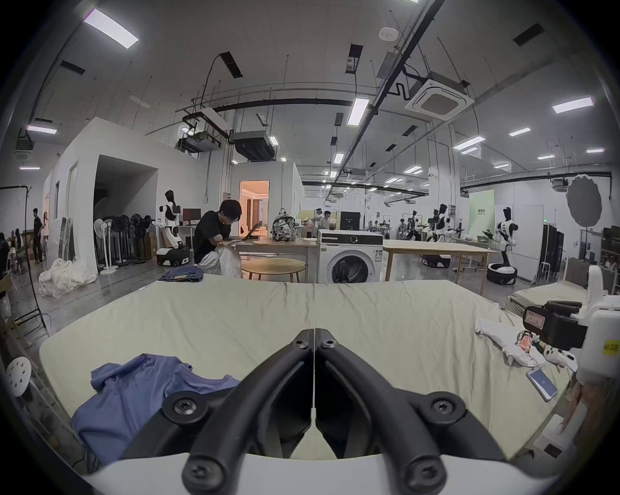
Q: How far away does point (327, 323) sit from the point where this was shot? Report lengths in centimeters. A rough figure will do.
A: Estimated at 67 cm.
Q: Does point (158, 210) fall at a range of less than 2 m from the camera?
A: no
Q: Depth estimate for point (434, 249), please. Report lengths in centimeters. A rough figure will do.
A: I'd estimate 166 cm.
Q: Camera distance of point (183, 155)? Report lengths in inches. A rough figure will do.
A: It's roughly 178 in from the lens.
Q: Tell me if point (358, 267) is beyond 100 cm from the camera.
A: yes
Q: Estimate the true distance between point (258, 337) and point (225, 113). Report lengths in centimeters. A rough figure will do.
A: Around 711 cm, point to point.
